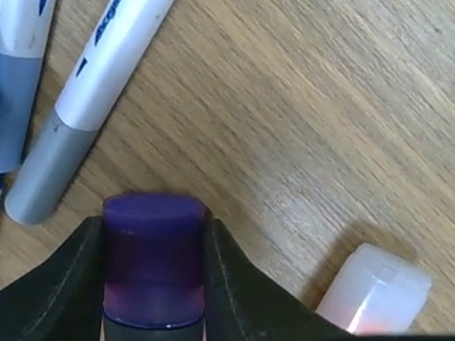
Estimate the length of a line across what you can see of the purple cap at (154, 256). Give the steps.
Actual span ≈ 3.3 cm
Edge pixels: (154, 193), (154, 327)
Apparent span = 327 - 193 = 134 px
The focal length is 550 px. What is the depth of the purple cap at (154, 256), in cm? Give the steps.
Depth = focal length · actual span / apparent span = 550 · 3.3 / 134 = 13.5 cm
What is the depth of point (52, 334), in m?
0.076
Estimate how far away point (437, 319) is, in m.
0.159
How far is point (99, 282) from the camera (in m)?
0.116
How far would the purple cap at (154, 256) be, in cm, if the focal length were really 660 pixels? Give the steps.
Depth = focal length · actual span / apparent span = 660 · 3.3 / 134 = 16.3 cm
